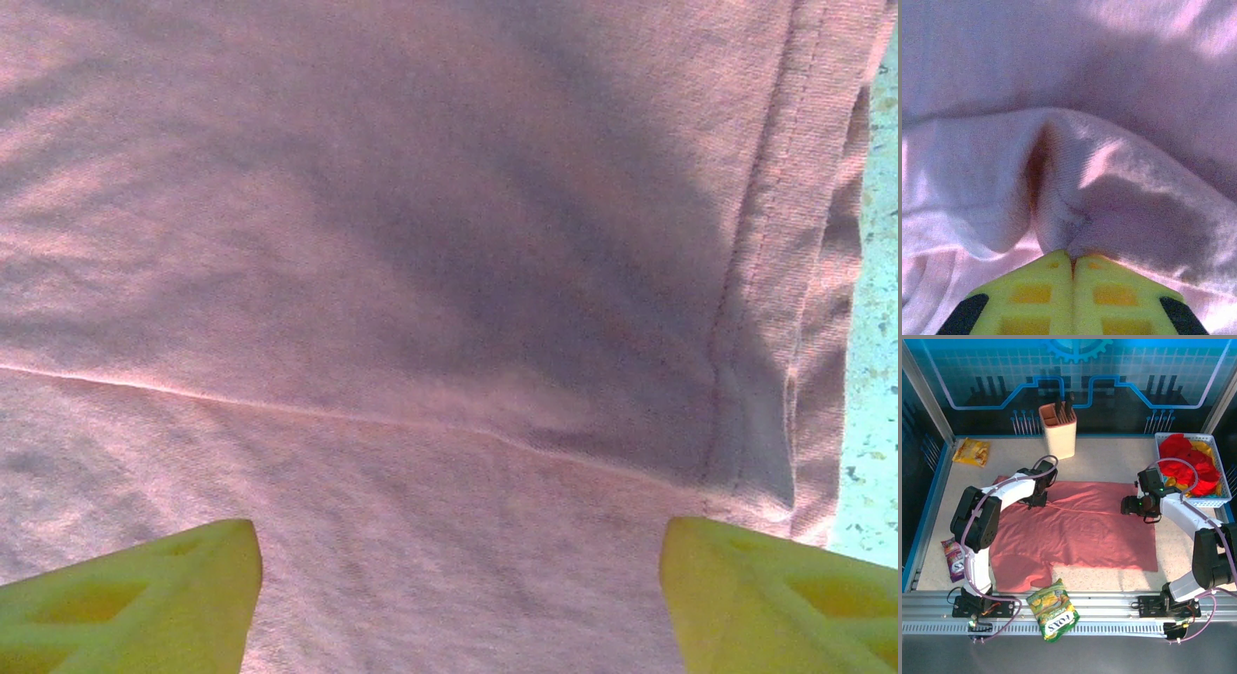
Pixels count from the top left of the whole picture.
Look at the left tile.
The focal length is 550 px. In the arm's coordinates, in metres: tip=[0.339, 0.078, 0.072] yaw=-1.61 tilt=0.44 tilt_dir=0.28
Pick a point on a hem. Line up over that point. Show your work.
Hem: pixel (757, 281)
Where the gripper would land: (490, 458)
Error right in the image ≈ 0.069 m
Error up in the image ≈ 0.047 m
Image right, in the arm's axes = (cos(yaw), sin(yaw)) = (cos(-1.61), sin(-1.61)) = (-0.039, -0.999)
Image up, in the arm's axes = (-sin(yaw), cos(yaw)) = (0.999, -0.039)
Move = error right × image right + error up × image up = 0.069 × (-0.039, -0.999) + 0.047 × (0.999, -0.039) = (0.044, -0.071) m
Target = tip + move = (0.339, 0.078) + (0.044, -0.071) = (0.383, 0.007) m
Distance to move = √(0.044² + (-0.071)²) = 0.084 m
Lined up to begin with (within 0.02 m)? 0.084 ≥ 0.02, so no
